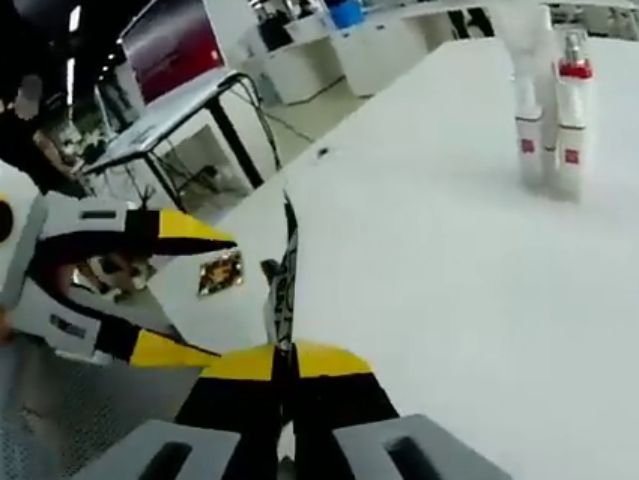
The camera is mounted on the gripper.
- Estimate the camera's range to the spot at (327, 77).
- Around 142 inches
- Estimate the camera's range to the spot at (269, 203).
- Around 19 inches
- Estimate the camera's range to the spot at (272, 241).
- Around 16 inches
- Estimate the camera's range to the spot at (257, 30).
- Around 128 inches
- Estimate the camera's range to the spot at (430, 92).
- Around 23 inches
